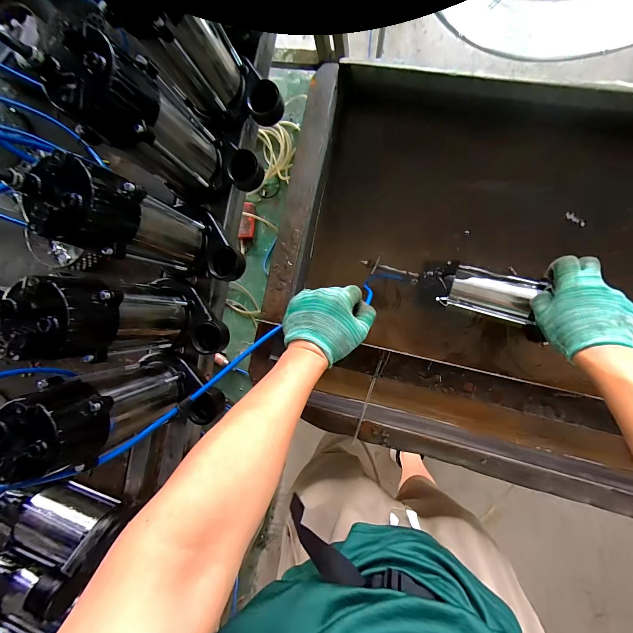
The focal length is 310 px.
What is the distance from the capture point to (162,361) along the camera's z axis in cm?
52.7

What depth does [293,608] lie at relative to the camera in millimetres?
331

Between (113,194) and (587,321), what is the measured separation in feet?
1.859

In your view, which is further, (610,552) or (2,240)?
(610,552)

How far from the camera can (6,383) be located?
25.21 inches

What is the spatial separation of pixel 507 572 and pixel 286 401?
46.7cm

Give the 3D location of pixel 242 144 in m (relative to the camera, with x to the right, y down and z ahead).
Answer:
(-0.127, -0.296, 0.523)

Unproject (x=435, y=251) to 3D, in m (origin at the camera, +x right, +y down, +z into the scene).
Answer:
(0.258, -0.141, 0.654)

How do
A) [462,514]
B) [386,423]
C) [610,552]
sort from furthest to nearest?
[610,552], [462,514], [386,423]

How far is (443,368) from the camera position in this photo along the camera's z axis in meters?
0.460

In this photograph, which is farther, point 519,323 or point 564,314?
point 519,323

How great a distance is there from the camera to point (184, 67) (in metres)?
0.411

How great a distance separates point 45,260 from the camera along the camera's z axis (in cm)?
58.5

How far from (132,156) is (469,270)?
1.820 ft

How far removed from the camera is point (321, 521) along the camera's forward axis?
0.500 meters

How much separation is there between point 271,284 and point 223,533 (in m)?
0.344

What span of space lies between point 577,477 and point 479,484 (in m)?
0.888

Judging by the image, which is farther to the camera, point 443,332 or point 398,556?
point 443,332

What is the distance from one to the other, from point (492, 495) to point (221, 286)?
1253 mm

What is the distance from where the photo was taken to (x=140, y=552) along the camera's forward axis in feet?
0.692

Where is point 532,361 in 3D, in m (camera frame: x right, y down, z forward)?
(0.378, 0.078, 0.526)

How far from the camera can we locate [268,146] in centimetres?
129.5

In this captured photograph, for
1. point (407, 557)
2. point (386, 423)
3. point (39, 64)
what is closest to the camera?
point (39, 64)
